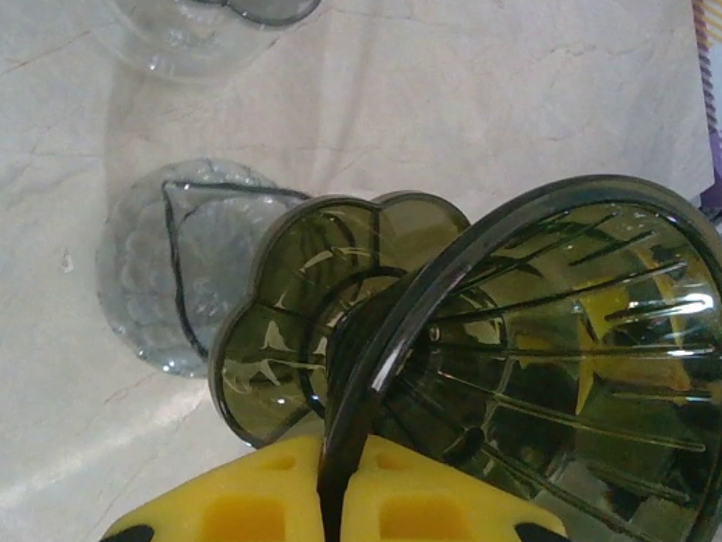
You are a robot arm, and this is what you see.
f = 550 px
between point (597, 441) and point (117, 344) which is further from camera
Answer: Point (117, 344).
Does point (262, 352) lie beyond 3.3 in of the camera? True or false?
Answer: True.
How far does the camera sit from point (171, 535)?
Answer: About 2.4 in.
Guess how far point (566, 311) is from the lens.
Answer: About 5.7 in.
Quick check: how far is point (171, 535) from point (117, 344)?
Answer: About 9.1 in.
